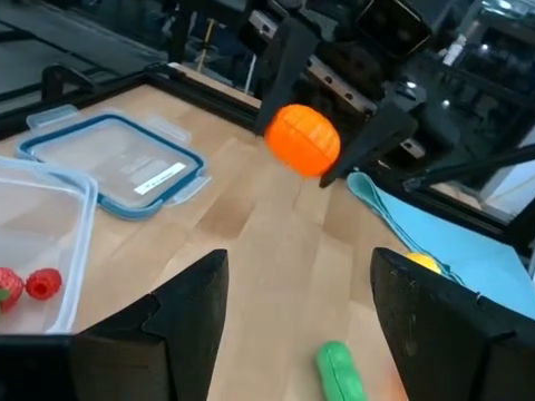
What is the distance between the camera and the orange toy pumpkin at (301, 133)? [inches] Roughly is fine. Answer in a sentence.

Seen from the camera, the orange toy pumpkin at (301, 133) lies at a depth of 9 in.

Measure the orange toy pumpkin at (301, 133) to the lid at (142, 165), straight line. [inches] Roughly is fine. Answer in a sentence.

The distance of the orange toy pumpkin at (301, 133) from the lid at (142, 165) is about 11 in.

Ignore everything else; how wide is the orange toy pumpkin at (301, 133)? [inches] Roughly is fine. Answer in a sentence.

For the orange toy pumpkin at (301, 133), the width is 2 in.

